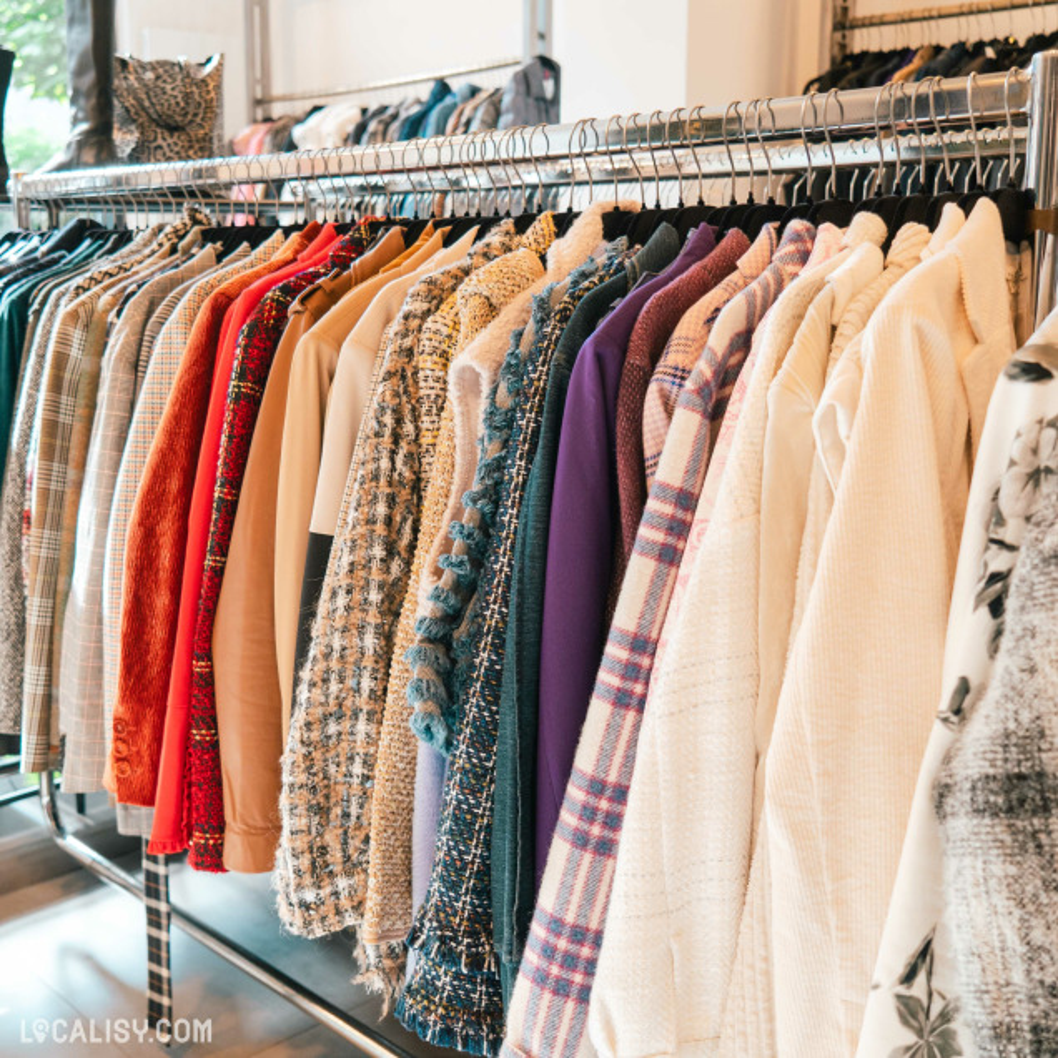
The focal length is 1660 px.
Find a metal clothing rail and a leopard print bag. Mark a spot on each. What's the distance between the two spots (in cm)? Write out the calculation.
Metal clothing rail: pixel (586, 148), depth ≈ 213.6 cm
Leopard print bag: pixel (167, 108), depth ≈ 393.4 cm
Difference in the image plane ≈ 106.2 cm
Depth difference = 393.4 − 213.6 = 179.8 cm
Straight-line distance = √(difference in the image plane² + depth difference²) = √(106.2² + 179.8²) = 208.8 cm
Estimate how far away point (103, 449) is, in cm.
234.5
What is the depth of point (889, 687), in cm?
153.8
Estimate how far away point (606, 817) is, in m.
1.706
